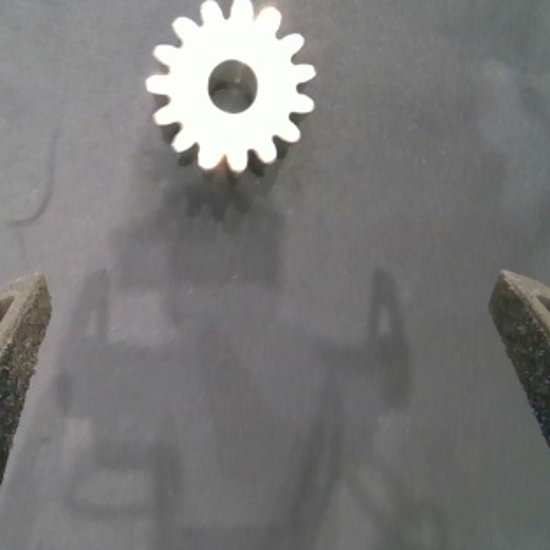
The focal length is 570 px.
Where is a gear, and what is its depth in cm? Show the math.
Location: (232, 55)
Edge pixels: (180, 128), (288, 36)
Size in pixels = √((288 - 180)² + (128 - 36)²) = 142 px
True size ≈ 4.1 cm
Distance = focal length · true size / size in pixels = 570 · 4.1 / 142 = 16.5 cm
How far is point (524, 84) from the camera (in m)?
0.200
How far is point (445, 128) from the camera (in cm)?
20.2
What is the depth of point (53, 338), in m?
0.212
